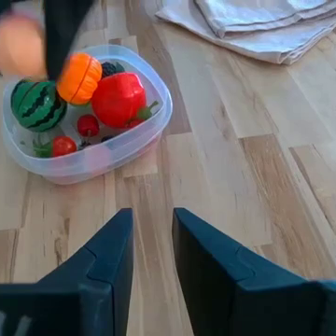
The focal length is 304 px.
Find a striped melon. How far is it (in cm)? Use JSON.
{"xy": [36, 104], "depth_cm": 30.1}
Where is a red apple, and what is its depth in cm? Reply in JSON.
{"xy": [120, 97], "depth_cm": 29.3}
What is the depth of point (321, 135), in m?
0.298
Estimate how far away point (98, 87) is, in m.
0.300
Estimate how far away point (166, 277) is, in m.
0.231
